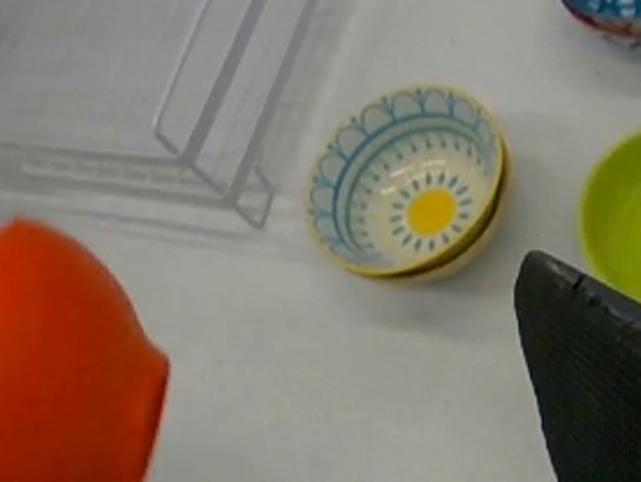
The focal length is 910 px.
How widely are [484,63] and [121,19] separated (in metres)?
0.36

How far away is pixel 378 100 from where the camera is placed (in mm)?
550

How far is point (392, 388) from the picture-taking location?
54.0 cm

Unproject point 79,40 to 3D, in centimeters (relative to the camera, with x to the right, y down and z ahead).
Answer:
(-22.2, -18.4, 81.4)

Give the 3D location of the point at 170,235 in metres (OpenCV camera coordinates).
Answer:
(-0.110, -0.005, 0.664)

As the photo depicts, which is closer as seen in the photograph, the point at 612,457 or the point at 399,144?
the point at 612,457

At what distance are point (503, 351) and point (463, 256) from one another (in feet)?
0.20

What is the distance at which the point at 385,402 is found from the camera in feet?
1.77

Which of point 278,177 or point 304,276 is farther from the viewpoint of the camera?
point 278,177

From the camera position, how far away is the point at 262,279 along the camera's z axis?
61.2 cm

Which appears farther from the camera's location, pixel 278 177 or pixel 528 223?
pixel 278 177

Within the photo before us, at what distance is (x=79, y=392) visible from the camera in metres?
0.25

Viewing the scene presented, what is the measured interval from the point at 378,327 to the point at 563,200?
0.13 meters

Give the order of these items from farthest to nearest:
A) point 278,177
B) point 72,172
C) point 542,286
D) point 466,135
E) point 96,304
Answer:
point 72,172, point 278,177, point 466,135, point 96,304, point 542,286

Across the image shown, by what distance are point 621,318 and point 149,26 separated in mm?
720

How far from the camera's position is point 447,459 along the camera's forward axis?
510mm

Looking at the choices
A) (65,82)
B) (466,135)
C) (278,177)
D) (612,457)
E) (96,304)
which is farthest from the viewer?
(65,82)

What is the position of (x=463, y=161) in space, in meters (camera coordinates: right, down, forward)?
(0.085, -0.048, 0.549)

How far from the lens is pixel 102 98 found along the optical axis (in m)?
0.77

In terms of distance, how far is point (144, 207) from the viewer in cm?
68.7

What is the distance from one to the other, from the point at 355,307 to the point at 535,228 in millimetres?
118

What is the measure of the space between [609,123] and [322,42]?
0.23 metres

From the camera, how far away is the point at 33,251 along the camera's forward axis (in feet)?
0.86
